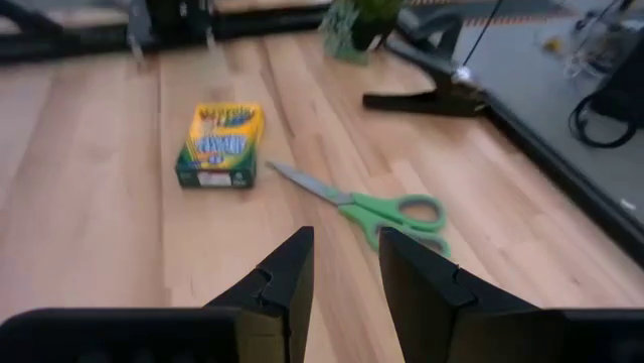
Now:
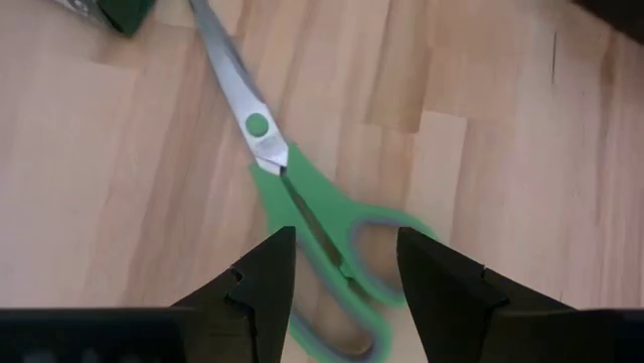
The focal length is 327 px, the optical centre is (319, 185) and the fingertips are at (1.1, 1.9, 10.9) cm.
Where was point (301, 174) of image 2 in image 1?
[362, 199]
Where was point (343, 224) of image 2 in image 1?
[392, 206]
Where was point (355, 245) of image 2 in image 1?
[403, 212]
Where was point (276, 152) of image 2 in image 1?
[344, 198]
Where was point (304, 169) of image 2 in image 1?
[362, 197]
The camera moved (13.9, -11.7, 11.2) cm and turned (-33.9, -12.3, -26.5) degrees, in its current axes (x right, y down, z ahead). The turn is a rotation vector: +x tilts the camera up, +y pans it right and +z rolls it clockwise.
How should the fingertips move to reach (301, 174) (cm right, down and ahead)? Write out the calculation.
Match in image 1: (362, 199)
Lens distortion: small
Corrected for the turn = (362, 199) rotated by (33.9, 12.3, 26.5) degrees = (486, 30)
Disparity in x = 486 − 301 = 185 px
Pixels from centre = 486 − 319 = 167 px
Depth = (focal length × move right − pixels from centre × move ahead) ÷ disparity = (327 × 13.9 − 167 × 11.2) ÷ 185 = (4545.3 − 1870.4) ÷ 185 = 2674.9 ÷ 185 = 14.5 cm
Right of the camera = (x − centre x) × depth ÷ focal length = (301 − 319) × 14.5 ÷ 327 = -0.8 cm
Down from the camera = (y − centre y) × depth ÷ focal length = (174 − 185) × 14.5 ÷ 327 = -0.5 cm
From the fingertips = (right, down, depth) − fingertips = (-0.8, -0.5, 14.5) − (1.1, 1.9, 10.9) = (-1.9, -2.4, 3.6) cm
Would closing now pinch that exact spot? no
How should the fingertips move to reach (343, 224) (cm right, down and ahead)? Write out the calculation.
Match in image 1: (392, 206)
Lens distortion: small
Corrected for the turn = (392, 206) rotated by (33.9, 12.3, 26.5) degrees = (513, 55)
Disparity in x = 513 − 343 = 170 px
Pixels from centre = 513 − 319 = 194 px
Depth = (focal length × move right − pixels from centre × move ahead) ÷ disparity = (327 × 13.9 − 194 × 11.2) ÷ 170 = (4545.3 − 2172.8) ÷ 170 = 2372.5 ÷ 170 = 14.0 cm
Right of the camera = (x − centre x) × depth ÷ focal length = (343 − 319) × 14.0 ÷ 327 = 1.0 cm
Down from the camera = (y − centre y) × depth ÷ focal length = (224 − 185) × 14.0 ÷ 327 = 1.7 cm
From the fingertips = (right, down, depth) − fingertips = (1.0, 1.7, 14.0) − (1.1, 1.9, 10.9) = (-0.1, -0.2, 3.1) cm
Would closing now pinch that exact spot? no
